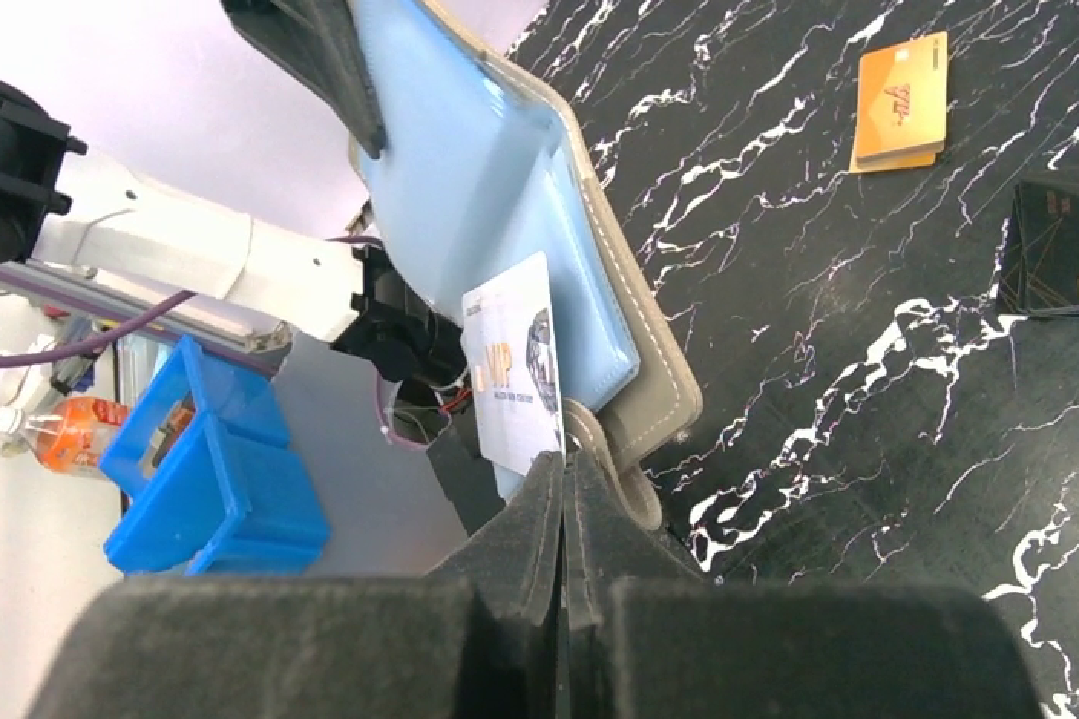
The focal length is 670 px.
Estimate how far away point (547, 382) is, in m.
0.149
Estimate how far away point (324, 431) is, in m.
0.740
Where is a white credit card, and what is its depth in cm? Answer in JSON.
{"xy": [511, 351], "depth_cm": 16.8}
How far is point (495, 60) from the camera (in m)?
0.154
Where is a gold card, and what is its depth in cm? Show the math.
Pixel: (903, 69)
Edges: (859, 96), (946, 99)
Size in pixels = √((946 − 859)² + (99 − 96)²) = 87 px
Real size ≈ 5.5 cm
Depth = focal length × real size / size in pixels = 670 × 5.5 / 87 = 42.4 cm
